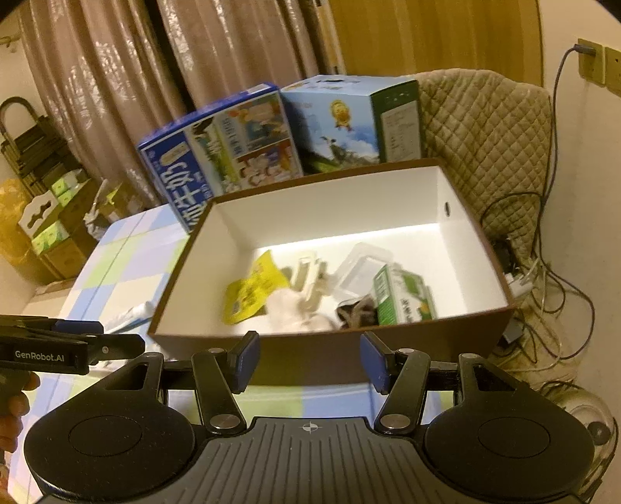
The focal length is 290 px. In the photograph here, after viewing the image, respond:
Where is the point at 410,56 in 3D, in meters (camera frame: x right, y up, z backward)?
(0.214, 0.450, -0.467)

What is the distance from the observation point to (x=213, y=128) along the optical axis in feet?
1.528

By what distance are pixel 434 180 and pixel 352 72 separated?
0.332 m

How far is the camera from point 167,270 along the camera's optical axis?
1.745 ft

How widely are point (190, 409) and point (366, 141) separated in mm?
469

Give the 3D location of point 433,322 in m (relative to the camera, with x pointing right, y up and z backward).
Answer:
(0.093, -0.040, -0.202)

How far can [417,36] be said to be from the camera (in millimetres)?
430

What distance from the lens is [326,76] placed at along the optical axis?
51.9 cm

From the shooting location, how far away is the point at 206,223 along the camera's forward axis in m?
0.408

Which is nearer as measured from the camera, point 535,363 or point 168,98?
point 535,363

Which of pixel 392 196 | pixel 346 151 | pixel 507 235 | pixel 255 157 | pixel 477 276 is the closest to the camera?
pixel 477 276

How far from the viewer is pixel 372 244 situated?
0.441 meters

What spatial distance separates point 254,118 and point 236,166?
103 millimetres

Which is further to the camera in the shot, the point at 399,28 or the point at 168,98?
the point at 168,98

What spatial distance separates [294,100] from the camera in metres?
0.501

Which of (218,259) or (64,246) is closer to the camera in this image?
(218,259)

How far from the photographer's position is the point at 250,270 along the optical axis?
1.538ft

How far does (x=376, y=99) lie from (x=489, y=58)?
387mm

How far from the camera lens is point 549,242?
589mm

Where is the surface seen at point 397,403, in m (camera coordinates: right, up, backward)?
(0.022, -0.034, -0.064)

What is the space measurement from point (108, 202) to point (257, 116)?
3.294ft

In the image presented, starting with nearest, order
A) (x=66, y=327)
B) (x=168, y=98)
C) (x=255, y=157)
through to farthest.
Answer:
(x=66, y=327), (x=255, y=157), (x=168, y=98)

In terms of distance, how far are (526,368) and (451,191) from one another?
47.7cm
